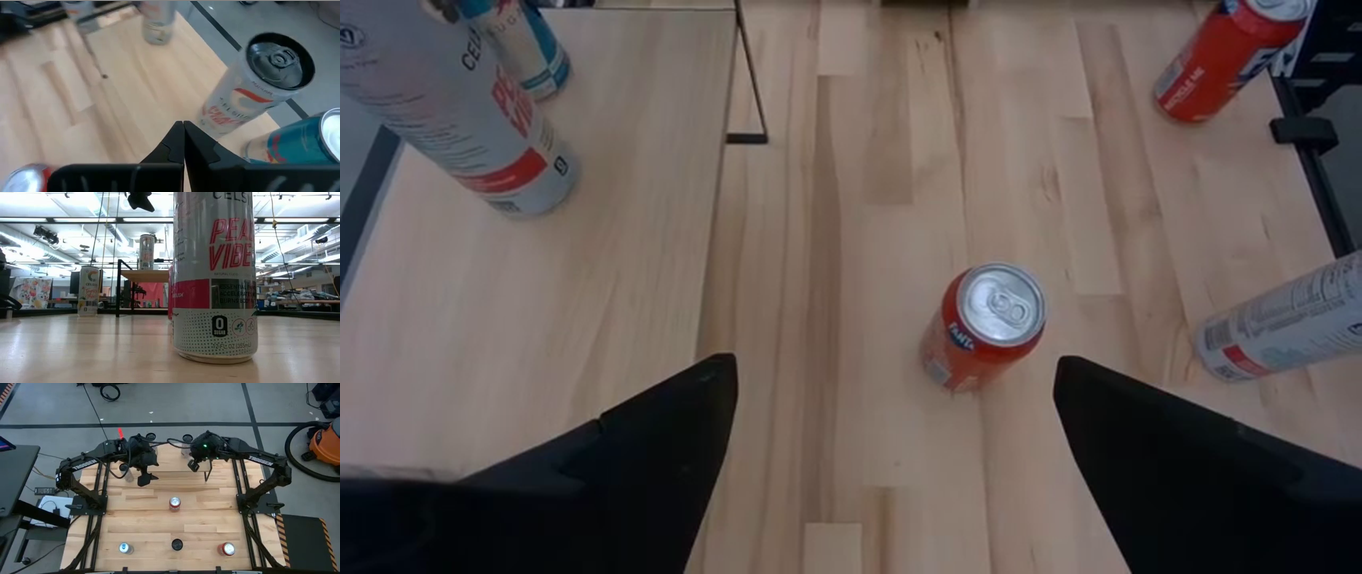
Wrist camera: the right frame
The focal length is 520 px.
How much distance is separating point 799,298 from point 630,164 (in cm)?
17.7

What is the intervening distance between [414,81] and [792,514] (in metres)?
0.332

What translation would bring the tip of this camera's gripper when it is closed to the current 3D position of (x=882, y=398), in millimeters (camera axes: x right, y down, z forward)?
(12, 65, 304)

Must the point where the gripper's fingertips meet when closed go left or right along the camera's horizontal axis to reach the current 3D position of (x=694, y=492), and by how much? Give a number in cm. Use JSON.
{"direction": "left", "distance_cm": 3.6}

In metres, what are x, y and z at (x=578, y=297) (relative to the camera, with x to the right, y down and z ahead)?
(-0.153, 0.003, 0.286)

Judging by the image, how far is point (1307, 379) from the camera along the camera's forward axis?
1.391 feet

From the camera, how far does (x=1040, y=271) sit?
45.6 cm

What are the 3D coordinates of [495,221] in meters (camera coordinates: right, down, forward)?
(-0.211, -0.042, 0.302)

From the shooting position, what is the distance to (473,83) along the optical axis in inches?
8.90

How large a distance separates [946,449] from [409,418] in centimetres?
33.5

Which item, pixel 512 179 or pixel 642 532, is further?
pixel 512 179

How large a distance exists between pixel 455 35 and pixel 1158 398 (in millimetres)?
281

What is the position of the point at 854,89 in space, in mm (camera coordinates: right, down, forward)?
(1, -206, 525)

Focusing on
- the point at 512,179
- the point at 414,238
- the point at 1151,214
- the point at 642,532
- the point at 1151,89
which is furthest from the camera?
the point at 1151,89

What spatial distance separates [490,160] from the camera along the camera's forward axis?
25.6 centimetres

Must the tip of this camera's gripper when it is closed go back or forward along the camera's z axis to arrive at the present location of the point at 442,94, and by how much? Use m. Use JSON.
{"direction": "forward", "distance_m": 0.109}

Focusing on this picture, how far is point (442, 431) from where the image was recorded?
0.259 meters

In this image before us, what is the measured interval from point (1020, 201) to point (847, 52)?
243 mm

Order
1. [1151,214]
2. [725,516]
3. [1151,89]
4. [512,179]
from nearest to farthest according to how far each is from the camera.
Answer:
[512,179] < [725,516] < [1151,214] < [1151,89]

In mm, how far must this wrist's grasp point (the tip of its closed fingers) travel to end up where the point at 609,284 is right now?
233

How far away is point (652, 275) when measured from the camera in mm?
291

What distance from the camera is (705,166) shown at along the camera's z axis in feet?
1.039

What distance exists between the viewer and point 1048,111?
20.45 inches

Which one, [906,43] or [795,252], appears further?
[906,43]

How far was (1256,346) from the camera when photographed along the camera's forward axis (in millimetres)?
371

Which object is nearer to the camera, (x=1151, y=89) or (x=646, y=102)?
(x=646, y=102)

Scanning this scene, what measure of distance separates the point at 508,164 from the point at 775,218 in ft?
0.764
